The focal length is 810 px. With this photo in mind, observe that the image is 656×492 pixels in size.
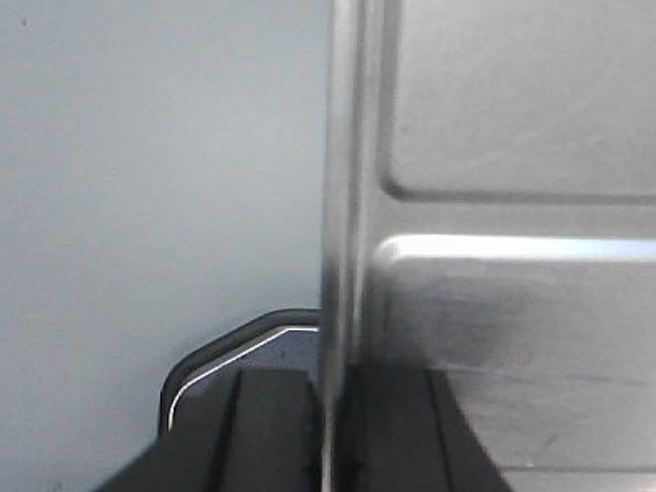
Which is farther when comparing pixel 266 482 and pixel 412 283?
pixel 412 283

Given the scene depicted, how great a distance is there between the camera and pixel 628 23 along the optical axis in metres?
0.114

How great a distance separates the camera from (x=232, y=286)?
3.098 feet

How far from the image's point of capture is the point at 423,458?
0.091 m

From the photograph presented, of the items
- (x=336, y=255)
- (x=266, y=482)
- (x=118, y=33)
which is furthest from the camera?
(x=118, y=33)

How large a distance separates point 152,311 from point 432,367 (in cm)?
85.5

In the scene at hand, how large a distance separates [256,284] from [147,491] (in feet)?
2.842

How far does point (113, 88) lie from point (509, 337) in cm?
85.2

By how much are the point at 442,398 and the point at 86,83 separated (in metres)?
0.878

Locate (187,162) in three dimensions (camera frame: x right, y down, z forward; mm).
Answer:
(-160, -95, 927)

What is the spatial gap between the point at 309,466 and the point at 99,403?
91.9cm

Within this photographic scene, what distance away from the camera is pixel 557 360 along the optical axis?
0.427 ft

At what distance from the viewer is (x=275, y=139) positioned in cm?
92.3

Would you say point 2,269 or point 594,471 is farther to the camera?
point 2,269

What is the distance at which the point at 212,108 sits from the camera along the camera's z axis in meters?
0.918

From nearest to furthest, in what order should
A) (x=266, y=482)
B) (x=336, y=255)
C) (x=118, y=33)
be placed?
(x=266, y=482) → (x=336, y=255) → (x=118, y=33)

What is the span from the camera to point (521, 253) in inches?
4.82

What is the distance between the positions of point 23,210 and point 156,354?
8.79 inches

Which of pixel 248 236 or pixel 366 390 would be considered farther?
pixel 248 236

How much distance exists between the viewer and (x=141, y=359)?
95.7 centimetres

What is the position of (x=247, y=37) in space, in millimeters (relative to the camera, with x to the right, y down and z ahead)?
(-90, -234, 913)

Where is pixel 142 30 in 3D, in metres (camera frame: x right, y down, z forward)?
(-0.207, -0.241, 0.913)

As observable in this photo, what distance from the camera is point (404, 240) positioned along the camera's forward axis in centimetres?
12.1
